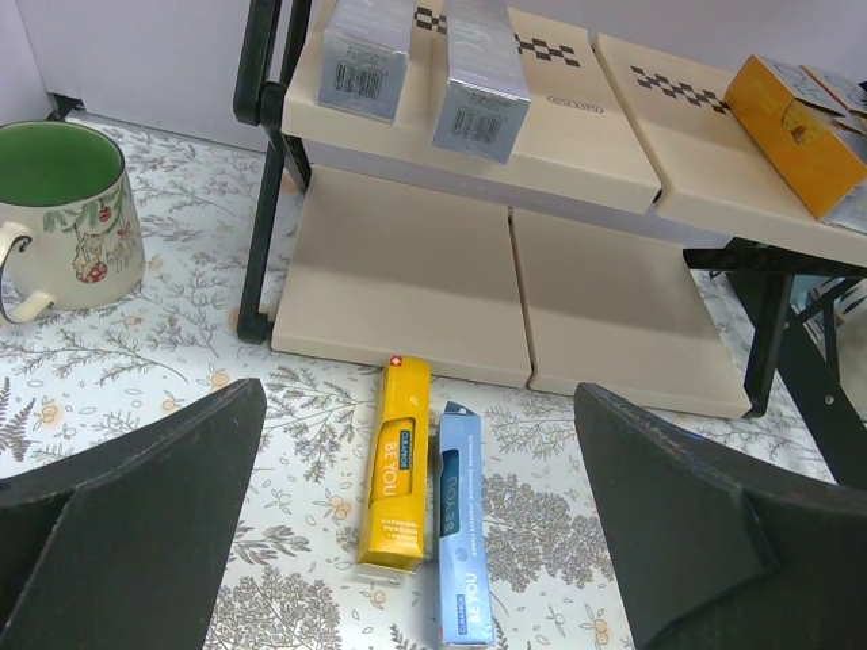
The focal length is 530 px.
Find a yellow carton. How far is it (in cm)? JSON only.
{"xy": [393, 524], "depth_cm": 35.4}
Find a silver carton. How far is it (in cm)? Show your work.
Pixel: (366, 53)
Edge pixels: (324, 49), (406, 61)
Size in the image = √((406 - 324)² + (61 - 49)²) = 83 px
Actual size ≈ 4.0 cm
Distance = focal length · actual size / size in the image = 530 · 4.0 / 83 = 25.5 cm
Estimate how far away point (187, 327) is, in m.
0.449
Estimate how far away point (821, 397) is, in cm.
51.6
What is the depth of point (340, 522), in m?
0.380
